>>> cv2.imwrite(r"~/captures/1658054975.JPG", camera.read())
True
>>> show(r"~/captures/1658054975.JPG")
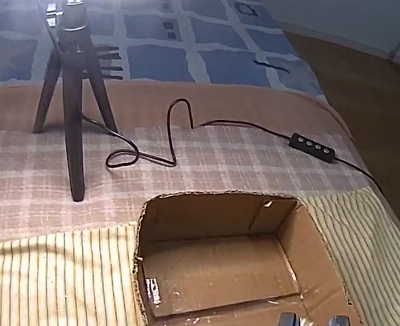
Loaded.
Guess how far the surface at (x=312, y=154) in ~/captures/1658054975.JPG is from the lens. About 20.9 inches.
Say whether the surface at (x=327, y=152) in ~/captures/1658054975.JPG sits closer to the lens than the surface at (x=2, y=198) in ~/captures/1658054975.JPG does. no
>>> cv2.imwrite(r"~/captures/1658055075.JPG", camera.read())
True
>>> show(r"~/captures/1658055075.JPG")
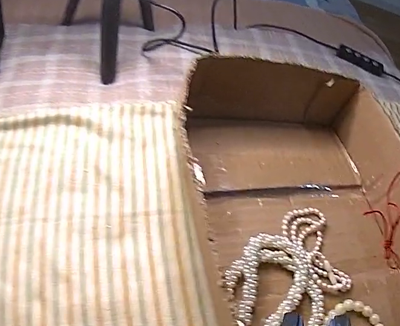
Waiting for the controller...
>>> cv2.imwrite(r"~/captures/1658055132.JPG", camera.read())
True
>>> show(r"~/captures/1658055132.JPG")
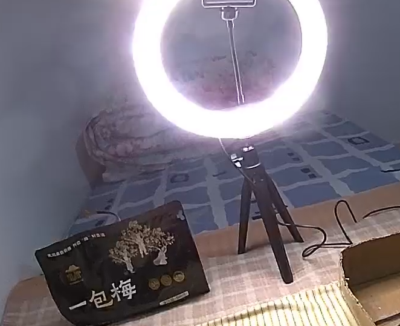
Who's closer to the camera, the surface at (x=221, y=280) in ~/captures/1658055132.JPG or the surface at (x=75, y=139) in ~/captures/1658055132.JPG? The nearer one is the surface at (x=221, y=280) in ~/captures/1658055132.JPG.
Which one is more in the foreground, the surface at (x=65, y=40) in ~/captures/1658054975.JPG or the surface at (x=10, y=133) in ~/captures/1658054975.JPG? Going with the surface at (x=65, y=40) in ~/captures/1658054975.JPG.
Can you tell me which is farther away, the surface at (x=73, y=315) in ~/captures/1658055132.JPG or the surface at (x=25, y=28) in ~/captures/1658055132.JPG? I'd go with the surface at (x=25, y=28) in ~/captures/1658055132.JPG.
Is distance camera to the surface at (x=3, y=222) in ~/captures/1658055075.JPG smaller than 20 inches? yes
